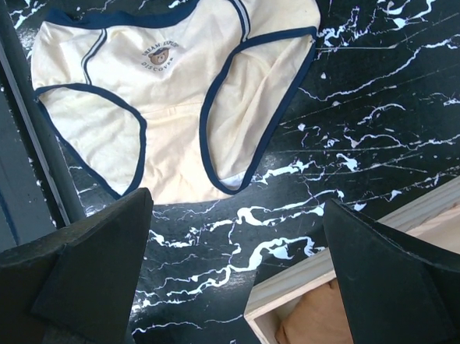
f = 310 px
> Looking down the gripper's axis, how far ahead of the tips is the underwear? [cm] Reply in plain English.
15.1 centimetres or so.
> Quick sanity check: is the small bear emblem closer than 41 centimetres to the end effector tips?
yes
